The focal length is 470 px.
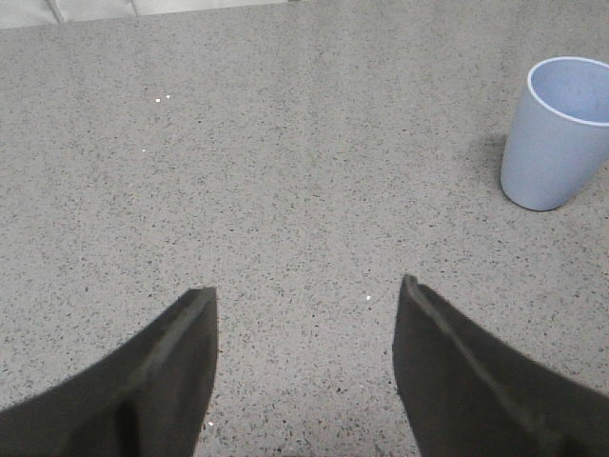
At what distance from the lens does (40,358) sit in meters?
0.32

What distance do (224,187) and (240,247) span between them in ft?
0.22

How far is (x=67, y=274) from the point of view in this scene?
1.178 ft

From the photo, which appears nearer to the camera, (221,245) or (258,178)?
(221,245)

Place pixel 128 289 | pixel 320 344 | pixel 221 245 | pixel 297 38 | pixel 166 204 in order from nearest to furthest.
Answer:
pixel 320 344 → pixel 128 289 → pixel 221 245 → pixel 166 204 → pixel 297 38

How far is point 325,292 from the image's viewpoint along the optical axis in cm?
34.6

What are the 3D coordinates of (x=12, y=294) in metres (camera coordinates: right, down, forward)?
(-0.217, 0.065, 0.348)

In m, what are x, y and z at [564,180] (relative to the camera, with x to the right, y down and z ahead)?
(0.193, -0.020, 0.350)

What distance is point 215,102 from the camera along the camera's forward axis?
0.49 meters

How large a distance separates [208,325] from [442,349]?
52 mm

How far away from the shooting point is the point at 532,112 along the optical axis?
328 millimetres

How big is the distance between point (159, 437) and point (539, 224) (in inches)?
14.65

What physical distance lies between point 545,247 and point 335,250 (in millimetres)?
165

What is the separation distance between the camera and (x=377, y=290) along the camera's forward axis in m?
0.35

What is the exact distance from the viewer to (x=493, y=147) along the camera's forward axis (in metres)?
0.44

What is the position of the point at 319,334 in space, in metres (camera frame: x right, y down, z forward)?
(0.010, 0.089, 0.326)

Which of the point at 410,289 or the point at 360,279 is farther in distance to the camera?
the point at 360,279

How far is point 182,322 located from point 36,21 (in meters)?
0.63

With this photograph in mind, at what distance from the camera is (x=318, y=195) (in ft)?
1.33

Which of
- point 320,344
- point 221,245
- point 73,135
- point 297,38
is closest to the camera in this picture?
point 320,344

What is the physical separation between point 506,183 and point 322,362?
21.4cm

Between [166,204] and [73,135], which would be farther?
[73,135]

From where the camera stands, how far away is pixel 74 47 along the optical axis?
21.98 inches
